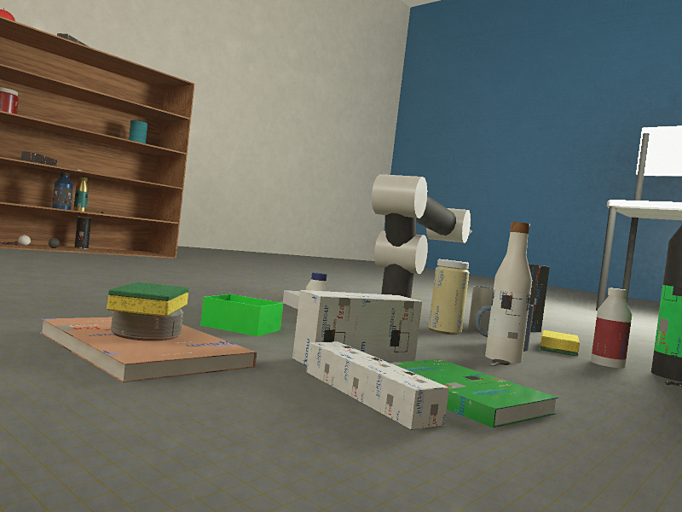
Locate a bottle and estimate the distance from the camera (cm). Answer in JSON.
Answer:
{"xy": [612, 330], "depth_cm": 95.1}

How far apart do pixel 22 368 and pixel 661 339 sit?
0.951 metres

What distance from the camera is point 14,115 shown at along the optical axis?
6.141 ft

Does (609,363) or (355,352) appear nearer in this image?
(355,352)

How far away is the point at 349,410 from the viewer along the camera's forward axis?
1.764ft

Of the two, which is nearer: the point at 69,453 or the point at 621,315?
the point at 69,453

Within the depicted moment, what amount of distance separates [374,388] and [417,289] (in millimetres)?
1701

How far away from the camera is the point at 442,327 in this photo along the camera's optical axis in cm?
110.5

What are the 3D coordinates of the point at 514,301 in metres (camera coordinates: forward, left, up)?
(0.879, -0.284, -0.075)

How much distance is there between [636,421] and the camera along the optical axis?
61.7 centimetres

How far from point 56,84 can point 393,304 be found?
184.3 cm

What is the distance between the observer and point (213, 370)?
2.033 feet

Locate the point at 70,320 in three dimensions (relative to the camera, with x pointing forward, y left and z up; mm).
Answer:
(718, 361, -86)

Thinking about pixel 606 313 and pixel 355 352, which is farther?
pixel 606 313

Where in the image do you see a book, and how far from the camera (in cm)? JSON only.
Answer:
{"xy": [145, 353], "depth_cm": 58.9}

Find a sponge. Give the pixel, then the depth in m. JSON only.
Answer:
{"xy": [559, 343], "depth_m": 1.034}

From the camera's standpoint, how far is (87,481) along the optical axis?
335mm

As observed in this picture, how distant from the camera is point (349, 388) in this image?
58.4 cm

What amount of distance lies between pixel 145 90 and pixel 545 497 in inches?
98.50

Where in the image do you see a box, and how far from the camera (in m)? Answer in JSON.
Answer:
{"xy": [379, 385], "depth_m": 0.542}

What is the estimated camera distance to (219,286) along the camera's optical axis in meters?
1.499
